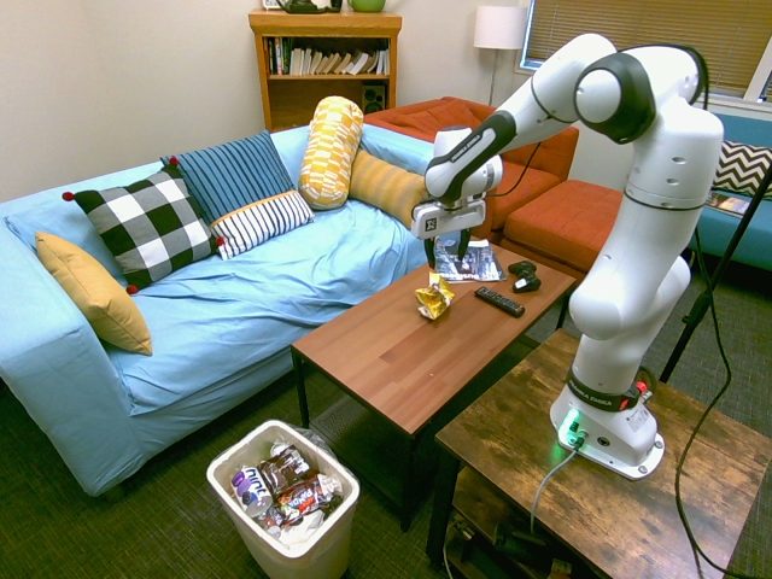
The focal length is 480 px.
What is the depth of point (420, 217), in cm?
110.9
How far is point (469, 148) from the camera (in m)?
0.88
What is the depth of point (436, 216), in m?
1.13
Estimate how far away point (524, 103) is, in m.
0.80
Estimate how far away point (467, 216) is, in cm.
117.4
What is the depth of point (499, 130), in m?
0.83
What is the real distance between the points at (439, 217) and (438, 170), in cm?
19.9
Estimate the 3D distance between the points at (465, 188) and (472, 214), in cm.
22.1
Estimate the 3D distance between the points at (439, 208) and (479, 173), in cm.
16.7
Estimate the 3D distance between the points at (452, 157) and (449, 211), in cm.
22.4
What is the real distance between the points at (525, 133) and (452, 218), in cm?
35.9
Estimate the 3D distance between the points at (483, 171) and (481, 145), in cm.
12.1
